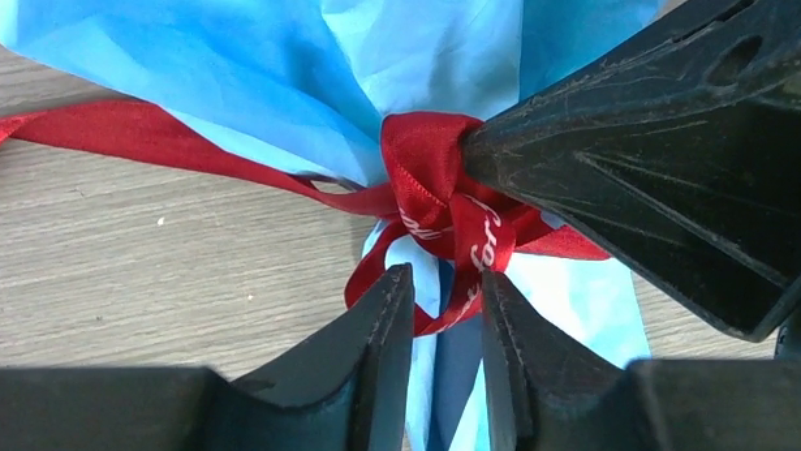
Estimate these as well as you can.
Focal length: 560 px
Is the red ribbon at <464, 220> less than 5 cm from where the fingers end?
Yes.

